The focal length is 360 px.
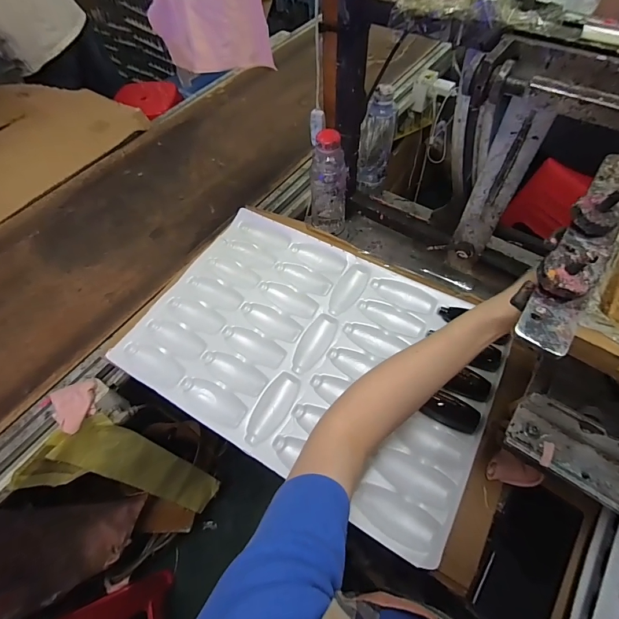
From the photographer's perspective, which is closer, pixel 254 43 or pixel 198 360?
pixel 254 43

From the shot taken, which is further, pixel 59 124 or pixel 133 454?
pixel 59 124

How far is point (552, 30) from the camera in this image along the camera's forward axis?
0.360 m

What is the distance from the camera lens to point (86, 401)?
59.5cm

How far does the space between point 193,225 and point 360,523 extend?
2.216 ft

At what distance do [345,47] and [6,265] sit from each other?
2.693ft

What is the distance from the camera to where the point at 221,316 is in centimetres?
60.1

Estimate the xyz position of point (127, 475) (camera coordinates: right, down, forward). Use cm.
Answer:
(-38.5, 35.2, 75.9)

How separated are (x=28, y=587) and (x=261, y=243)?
84.4 cm

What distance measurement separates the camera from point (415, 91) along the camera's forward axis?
1.119 metres

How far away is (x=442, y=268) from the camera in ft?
2.158

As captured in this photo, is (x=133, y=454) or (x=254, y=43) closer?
(x=254, y=43)

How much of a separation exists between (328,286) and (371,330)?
0.370 ft

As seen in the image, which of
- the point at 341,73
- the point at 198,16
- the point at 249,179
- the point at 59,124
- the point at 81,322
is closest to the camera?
the point at 198,16

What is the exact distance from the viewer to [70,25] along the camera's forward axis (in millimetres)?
1405

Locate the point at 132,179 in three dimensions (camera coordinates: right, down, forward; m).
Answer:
(-0.456, -0.334, 0.924)

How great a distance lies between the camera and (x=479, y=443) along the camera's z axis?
47.0cm

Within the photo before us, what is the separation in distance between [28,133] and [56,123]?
0.080 meters

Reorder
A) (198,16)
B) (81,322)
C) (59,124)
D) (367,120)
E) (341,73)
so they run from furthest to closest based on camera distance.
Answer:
1. (59,124)
2. (81,322)
3. (367,120)
4. (341,73)
5. (198,16)

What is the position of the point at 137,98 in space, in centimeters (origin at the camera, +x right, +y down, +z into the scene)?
(-78.6, -96.9, 164.6)

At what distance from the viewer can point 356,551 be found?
626mm

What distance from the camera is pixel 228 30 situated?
0.442 metres

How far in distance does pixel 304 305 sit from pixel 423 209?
1.143 ft
